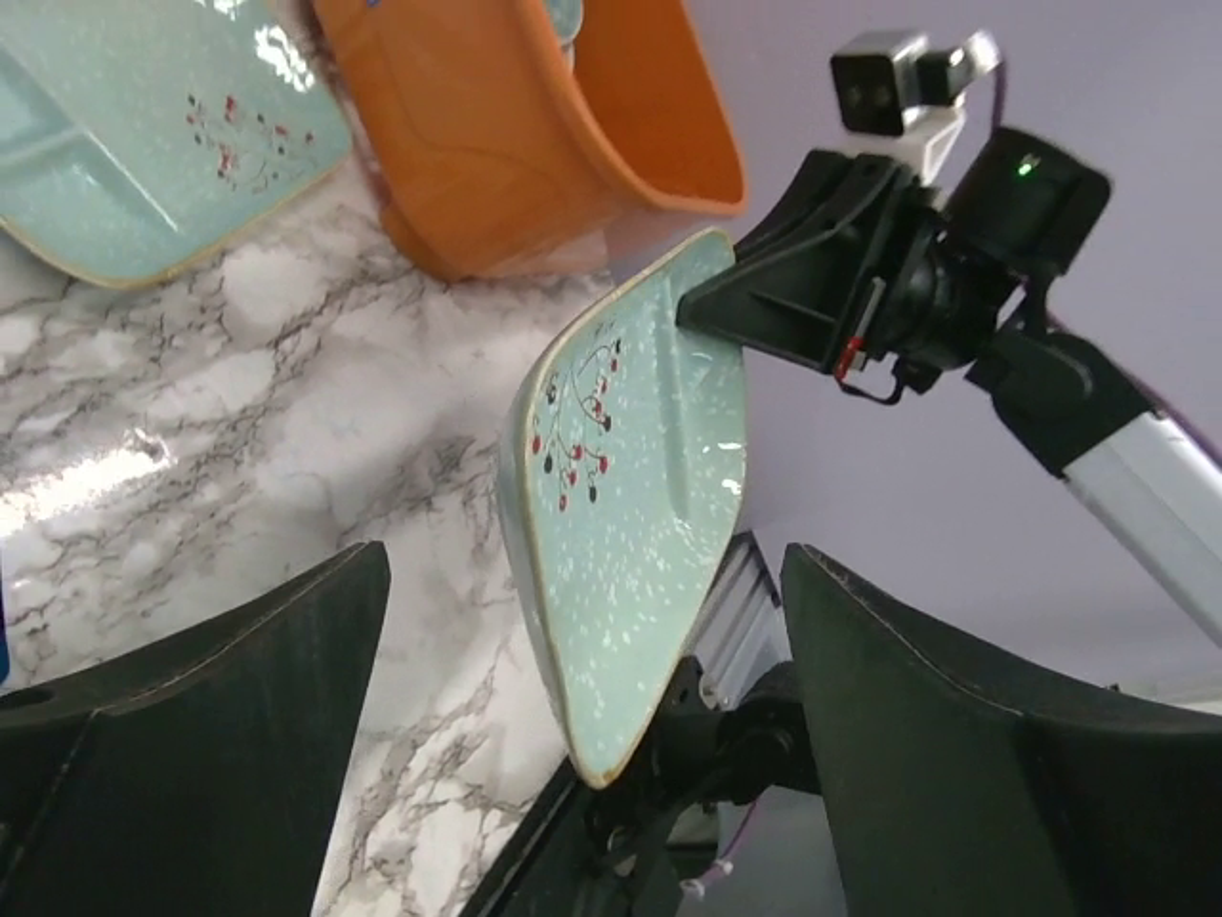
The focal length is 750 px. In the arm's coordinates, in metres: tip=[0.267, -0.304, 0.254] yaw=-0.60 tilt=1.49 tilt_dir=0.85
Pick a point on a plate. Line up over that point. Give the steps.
Plate: pixel (621, 478)
Where the gripper would land: (65, 724)
Error right in the picture ≈ 0.080 m
Error up in the picture ≈ 0.074 m
Picture right, in the arm's axes = (cos(yaw), sin(yaw)) = (cos(-0.60), sin(-0.60)) = (0.825, -0.565)
Picture up, in the arm's axes = (-sin(yaw), cos(yaw)) = (0.565, 0.825)
Move = error right * picture right + error up * picture up = 0.080 * (0.825, -0.565) + 0.074 * (0.565, 0.825) = (0.108, 0.016) m
Target = tip + move = (0.267, -0.304) + (0.108, 0.016) = (0.375, -0.288) m
Length of the move = sqrt(0.108^2 + 0.016^2) = 0.109 m
Lined up already (within 0.02 m)? 0.109 >= 0.02, so no
